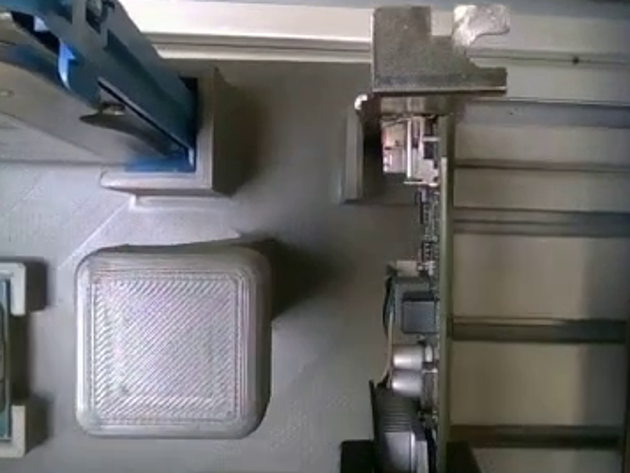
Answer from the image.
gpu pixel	(426,297)
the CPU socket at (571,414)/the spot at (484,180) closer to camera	not in the image
